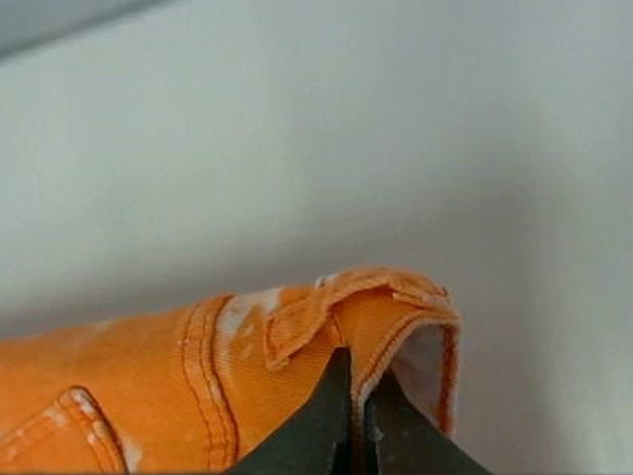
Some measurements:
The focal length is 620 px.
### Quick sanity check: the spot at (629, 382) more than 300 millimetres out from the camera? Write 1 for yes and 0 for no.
0

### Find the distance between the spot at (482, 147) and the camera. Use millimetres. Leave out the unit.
203

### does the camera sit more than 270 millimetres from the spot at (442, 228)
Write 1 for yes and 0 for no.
0

